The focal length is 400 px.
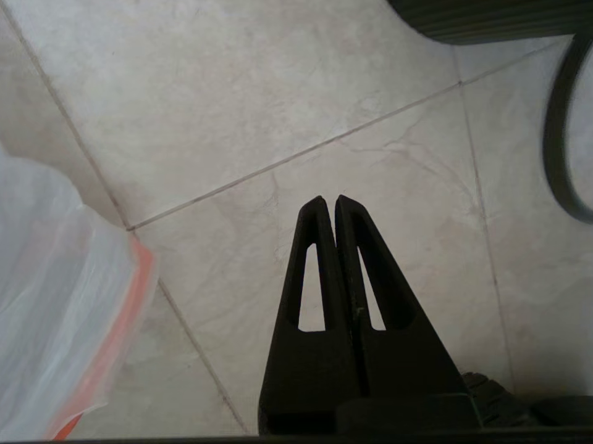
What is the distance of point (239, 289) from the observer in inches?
14.17

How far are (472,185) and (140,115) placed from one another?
0.32 metres

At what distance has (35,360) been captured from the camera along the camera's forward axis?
20.9cm

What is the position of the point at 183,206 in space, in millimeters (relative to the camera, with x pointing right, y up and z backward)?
(-91, 12, -324)

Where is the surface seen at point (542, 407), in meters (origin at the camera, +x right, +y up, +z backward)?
(0.300, -0.228, -0.484)

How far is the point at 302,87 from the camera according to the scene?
0.34 m

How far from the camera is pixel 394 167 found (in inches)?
14.85

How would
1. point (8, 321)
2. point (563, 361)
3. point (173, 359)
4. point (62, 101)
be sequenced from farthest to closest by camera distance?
point (563, 361)
point (173, 359)
point (62, 101)
point (8, 321)

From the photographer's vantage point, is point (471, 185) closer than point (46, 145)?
No

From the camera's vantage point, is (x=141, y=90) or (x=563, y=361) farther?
(x=563, y=361)

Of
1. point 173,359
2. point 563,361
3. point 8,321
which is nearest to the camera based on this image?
point 8,321

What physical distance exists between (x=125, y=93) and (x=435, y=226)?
30.1 cm

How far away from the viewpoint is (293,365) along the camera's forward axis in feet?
0.26

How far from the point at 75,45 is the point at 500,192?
40.2 cm

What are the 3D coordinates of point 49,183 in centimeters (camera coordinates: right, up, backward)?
(-12.8, 2.0, -20.9)

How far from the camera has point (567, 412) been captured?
0.47m

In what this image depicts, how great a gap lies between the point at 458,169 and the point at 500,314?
7.11 inches

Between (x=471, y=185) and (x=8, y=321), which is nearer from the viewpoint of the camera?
(x=8, y=321)

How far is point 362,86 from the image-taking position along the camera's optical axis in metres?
0.35

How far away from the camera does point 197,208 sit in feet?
1.08

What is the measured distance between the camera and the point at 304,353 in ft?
0.27

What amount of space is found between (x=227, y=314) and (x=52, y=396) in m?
0.17

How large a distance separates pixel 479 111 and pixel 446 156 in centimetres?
5.6
